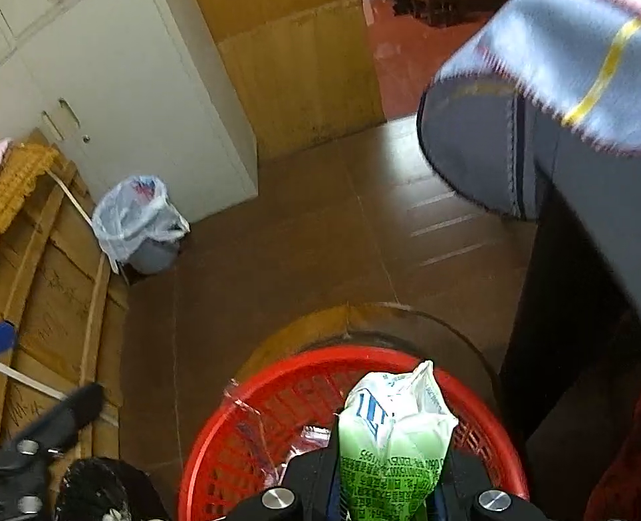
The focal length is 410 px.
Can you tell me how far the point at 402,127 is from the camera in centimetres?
141.7

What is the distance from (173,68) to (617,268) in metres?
1.114

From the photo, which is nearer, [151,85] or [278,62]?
[151,85]

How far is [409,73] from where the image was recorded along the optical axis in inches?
76.67

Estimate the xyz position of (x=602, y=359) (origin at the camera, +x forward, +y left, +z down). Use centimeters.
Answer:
(69.5, -59.2, 19.6)

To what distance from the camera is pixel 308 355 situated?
257mm

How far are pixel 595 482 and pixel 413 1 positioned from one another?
322.8 cm

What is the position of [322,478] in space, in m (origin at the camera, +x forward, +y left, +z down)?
(0.081, 0.001, 0.048)

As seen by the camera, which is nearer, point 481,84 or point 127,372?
point 481,84

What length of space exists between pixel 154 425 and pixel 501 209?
0.946m

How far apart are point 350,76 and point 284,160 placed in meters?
0.407

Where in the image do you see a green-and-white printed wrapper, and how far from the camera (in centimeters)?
(389, 484), 8.0 centimeters

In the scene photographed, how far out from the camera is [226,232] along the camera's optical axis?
1.270 metres

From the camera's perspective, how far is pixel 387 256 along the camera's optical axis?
1.039 m

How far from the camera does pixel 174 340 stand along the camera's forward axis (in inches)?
41.32

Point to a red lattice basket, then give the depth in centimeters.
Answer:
[252, 437], 26.1 centimeters

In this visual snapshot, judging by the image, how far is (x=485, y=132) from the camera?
21.3 cm

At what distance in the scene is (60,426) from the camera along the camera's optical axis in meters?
0.130

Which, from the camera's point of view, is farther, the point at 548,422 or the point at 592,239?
the point at 548,422
